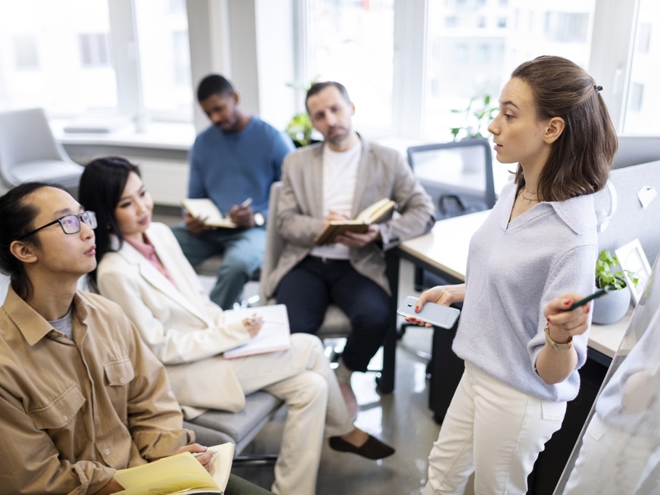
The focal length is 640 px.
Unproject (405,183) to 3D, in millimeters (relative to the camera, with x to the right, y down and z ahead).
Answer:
(315, -266, 2654)

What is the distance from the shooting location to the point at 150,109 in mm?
5552

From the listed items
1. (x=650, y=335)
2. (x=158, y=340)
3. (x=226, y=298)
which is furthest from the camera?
(x=226, y=298)

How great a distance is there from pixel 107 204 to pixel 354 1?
9.72 ft

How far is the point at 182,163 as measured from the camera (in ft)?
16.4

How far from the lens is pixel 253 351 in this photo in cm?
206

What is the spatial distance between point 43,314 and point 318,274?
1.26 metres

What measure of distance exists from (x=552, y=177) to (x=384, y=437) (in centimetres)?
151

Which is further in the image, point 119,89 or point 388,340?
point 119,89

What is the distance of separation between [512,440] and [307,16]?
388 centimetres

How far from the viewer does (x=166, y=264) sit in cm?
217

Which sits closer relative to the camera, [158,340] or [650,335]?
[650,335]

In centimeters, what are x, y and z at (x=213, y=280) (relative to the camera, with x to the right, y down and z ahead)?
(-76, 21, 415)

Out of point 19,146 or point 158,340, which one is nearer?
point 158,340

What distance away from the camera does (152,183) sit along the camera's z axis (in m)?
5.11

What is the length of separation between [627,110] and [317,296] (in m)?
2.09

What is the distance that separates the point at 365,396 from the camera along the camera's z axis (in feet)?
9.15

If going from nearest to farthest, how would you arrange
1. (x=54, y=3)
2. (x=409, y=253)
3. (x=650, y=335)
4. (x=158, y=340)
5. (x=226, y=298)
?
1. (x=650, y=335)
2. (x=158, y=340)
3. (x=409, y=253)
4. (x=226, y=298)
5. (x=54, y=3)

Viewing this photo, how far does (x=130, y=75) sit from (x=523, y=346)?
4.85 meters

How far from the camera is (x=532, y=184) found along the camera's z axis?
1.38 m

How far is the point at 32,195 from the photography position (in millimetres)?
1538

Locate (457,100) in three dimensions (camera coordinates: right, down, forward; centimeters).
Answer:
(87, -100, 431)

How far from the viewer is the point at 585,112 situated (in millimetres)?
1278
